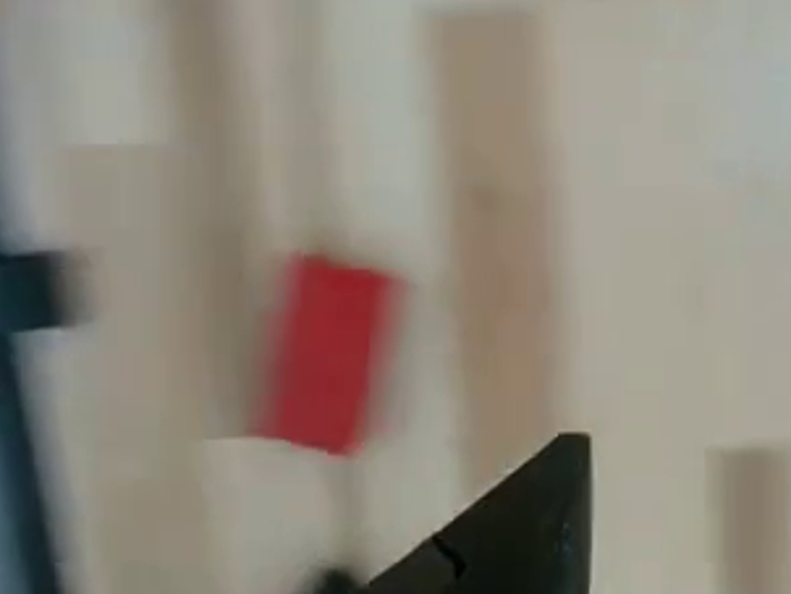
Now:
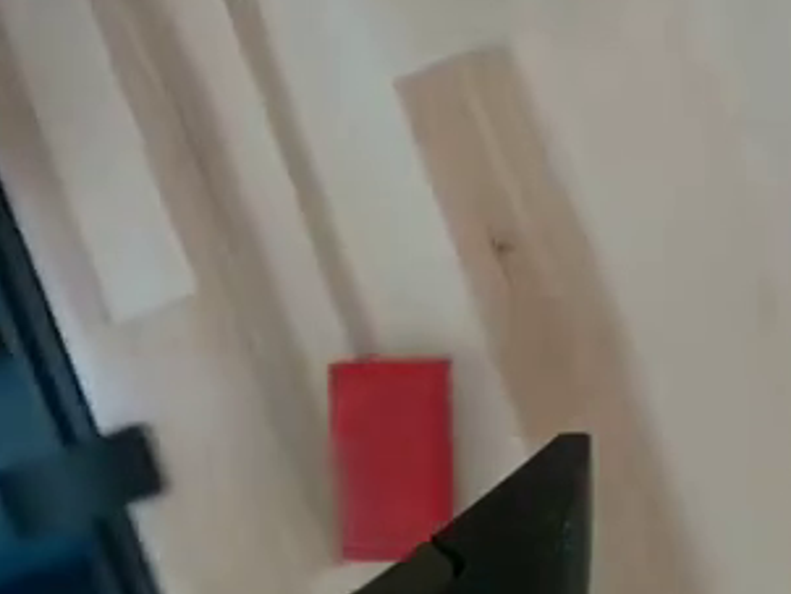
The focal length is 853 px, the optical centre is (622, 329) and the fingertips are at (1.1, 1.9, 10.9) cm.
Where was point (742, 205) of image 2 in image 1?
[699, 221]
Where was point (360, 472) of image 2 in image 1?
[295, 363]
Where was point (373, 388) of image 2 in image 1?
[332, 289]
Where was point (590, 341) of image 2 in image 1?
[538, 300]
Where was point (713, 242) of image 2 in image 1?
[666, 245]
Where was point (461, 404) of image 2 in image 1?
[408, 323]
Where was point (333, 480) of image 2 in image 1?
[269, 362]
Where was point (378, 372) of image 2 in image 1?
[341, 276]
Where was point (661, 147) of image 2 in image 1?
[646, 150]
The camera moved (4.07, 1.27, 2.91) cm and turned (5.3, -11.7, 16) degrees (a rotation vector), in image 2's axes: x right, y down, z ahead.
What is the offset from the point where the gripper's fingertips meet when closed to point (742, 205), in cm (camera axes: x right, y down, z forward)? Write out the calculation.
Match in image 1: (699, 221)
Lens distortion: small
With the camera's turn undone = (699, 221) rotated by (-5.3, 11.7, -16) degrees = (854, 255)
Parallax in x = 854 - 742 = 112 px
Pixels from centre = 854 - 622 = 232 px
Depth = (focal length * move right - pixels from centre * move ahead) / parallax = (853 * 4.07 - 232 * 2.91) / 112 = (3471.71 - 675.12) / 112 = 2796.59 / 112 = 25.0 cm
Right of the camera = (x - centre x) * depth / focal length = (742 - 622) * 25.0 / 853 = 3.5 cm
Down from the camera = (y - centre y) * depth / focal length = (205 - 329) * 25.0 / 853 = -3.6 cm
From the fingertips = (right, down, depth) - fingertips = (3.5, -3.6, 25.0) - (1.1, 1.9, 10.9) = (2.4, -5.5, 14.1) cm
Between the fingers? no
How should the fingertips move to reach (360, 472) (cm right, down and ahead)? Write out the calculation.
Match in image 1: (295, 363)
Lens distortion: small
With the camera's turn undone = (295, 363) rotated by (-5.3, 11.7, -16) degrees = (509, 500)
Parallax in x = 509 - 360 = 149 px
Pixels from centre = 509 - 622 = -113 px
Depth = (focal length * move right - pixels from centre * move ahead) / parallax = (853 * 4.07 - (-113) * 2.91) / 149 = (3471.71 - (-328.83)) / 149 = 3800.54 / 149 = 25.5 cm
Right of the camera = (x - centre x) * depth / focal length = (360 - 622) * 25.5 / 853 = -7.8 cm
Down from the camera = (y - centre y) * depth / focal length = (472 - 329) * 25.5 / 853 = 4.3 cm
From the fingertips = (right, down, depth) - fingertips = (-7.8, 4.3, 25.5) - (1.1, 1.9, 10.9) = (-8.9, 2.4, 14.6) cm
Between the fingers? no
